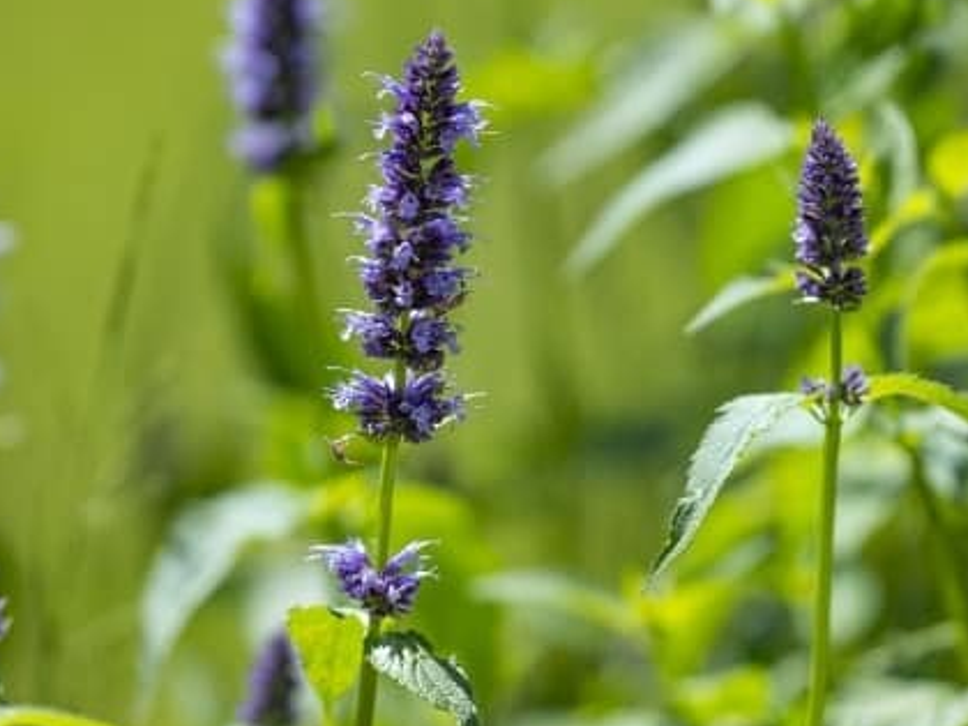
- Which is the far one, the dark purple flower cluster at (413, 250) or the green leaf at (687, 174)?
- the green leaf
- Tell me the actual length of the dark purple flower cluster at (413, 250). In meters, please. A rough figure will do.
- 0.09 meters
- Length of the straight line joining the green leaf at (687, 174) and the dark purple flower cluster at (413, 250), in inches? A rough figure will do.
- 7 inches
